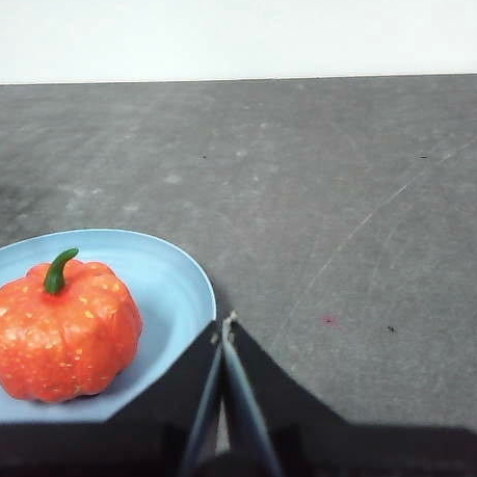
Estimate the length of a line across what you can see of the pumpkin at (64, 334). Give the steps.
Real span ≈ 7.8 cm
Edges: (36, 266), (89, 394)
Span in pixels = sqrt((89 - 36)^2 + (394 - 266)^2) = 139 px
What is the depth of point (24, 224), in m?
0.412
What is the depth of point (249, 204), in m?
0.416
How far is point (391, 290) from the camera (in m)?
0.311
